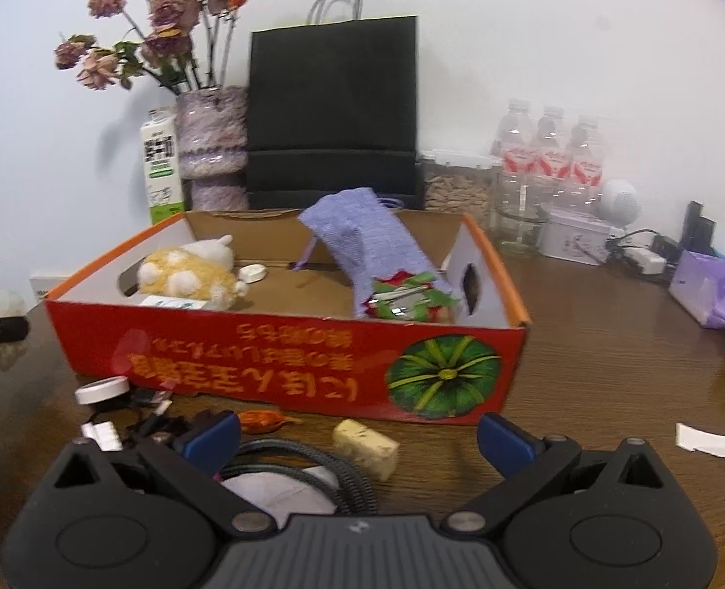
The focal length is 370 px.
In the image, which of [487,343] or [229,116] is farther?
[229,116]

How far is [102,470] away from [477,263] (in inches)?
10.98

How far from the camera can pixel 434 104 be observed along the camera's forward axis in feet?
1.771

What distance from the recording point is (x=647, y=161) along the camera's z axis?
49.0cm

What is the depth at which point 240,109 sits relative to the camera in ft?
1.677

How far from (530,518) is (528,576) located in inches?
0.60

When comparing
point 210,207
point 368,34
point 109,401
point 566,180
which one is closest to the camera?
point 109,401

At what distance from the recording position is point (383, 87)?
0.442 meters

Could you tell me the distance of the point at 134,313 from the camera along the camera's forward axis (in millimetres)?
188

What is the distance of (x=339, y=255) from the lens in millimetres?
338

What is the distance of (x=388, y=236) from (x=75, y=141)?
0.888m

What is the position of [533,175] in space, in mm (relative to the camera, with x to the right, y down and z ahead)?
(260, -187, 498)

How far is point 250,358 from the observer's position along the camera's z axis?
19.2cm

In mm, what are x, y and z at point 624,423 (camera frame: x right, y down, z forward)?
(182, 84, 193)

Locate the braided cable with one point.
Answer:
[311, 465]

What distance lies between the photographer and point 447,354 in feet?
0.579

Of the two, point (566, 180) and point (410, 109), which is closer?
point (410, 109)

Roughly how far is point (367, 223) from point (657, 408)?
29.4 centimetres
